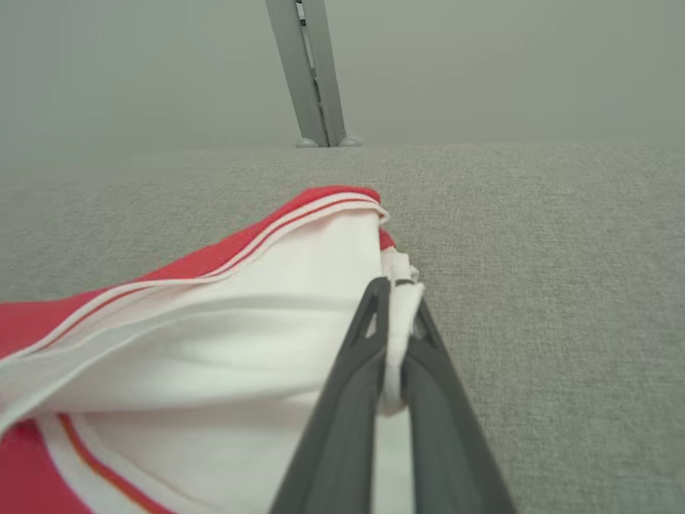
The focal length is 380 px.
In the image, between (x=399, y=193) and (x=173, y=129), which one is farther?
(x=173, y=129)

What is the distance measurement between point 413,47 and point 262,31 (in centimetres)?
20.8

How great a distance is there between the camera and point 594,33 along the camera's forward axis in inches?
17.28

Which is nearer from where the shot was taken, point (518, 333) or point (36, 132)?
point (518, 333)

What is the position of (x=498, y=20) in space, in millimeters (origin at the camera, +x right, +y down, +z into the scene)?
(194, -298, 457)

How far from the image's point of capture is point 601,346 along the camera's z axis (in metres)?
0.139

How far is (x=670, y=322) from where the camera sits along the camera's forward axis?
14.1cm

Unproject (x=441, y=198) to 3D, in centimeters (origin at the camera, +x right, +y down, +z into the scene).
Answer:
(6.0, -3.6, 23.0)

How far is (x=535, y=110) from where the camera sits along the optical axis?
514mm

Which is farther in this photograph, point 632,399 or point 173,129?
point 173,129

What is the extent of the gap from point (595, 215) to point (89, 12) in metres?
0.690

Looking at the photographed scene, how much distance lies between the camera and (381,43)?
510 millimetres

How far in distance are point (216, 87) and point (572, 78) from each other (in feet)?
1.678

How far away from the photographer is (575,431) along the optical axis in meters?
0.119

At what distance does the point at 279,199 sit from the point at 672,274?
0.717ft

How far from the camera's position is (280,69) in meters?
0.560

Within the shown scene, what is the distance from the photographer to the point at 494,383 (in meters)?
0.136

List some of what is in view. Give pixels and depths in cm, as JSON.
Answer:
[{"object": "metal post", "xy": [300, 61], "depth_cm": 55.0}]
